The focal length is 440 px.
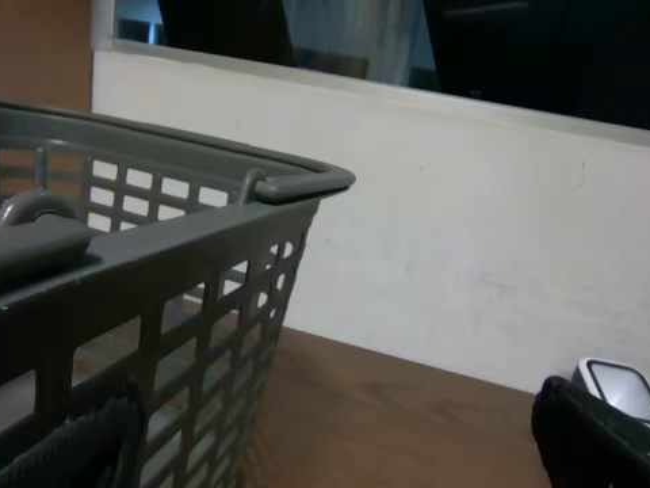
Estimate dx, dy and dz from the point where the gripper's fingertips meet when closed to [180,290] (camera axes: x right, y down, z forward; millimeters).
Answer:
(-41, -21, 26)

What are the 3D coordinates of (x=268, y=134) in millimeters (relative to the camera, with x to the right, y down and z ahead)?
(-79, -154, 625)

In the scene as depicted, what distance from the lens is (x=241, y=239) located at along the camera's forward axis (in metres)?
0.147

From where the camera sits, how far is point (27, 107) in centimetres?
35.9

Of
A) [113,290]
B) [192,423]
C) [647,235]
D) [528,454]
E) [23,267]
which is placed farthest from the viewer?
[647,235]

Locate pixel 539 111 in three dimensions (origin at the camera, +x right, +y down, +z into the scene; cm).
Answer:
(28.1, -17.3, 56.5)

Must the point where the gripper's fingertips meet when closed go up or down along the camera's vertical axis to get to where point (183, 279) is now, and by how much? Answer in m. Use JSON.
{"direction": "up", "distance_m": 0.024}

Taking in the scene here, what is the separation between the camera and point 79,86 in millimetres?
632

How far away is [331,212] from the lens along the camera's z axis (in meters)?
0.629

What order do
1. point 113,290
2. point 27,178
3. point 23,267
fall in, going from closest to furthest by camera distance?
point 23,267 < point 113,290 < point 27,178

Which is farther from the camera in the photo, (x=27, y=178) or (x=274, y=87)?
(x=274, y=87)

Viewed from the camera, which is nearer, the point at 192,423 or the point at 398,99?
the point at 192,423

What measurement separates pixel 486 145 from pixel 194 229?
51.6cm

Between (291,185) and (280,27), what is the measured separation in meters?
0.533

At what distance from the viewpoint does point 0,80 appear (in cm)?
52.2

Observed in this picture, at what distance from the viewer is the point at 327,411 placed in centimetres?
49.6

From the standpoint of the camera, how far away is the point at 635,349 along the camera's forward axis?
56.9 cm

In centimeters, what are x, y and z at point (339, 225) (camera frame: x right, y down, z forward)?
(2.1, -2.6, 63.1)

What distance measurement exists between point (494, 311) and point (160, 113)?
560mm

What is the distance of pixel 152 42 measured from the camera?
2.226 feet

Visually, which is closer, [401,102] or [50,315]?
[50,315]

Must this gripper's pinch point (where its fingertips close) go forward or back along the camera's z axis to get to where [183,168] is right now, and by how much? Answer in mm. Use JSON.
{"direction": "forward", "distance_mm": 254}

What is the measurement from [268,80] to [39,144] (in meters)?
0.325

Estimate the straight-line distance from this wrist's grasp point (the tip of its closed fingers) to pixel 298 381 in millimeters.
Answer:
470

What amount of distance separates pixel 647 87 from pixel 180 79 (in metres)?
0.624

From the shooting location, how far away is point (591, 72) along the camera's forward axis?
549 mm
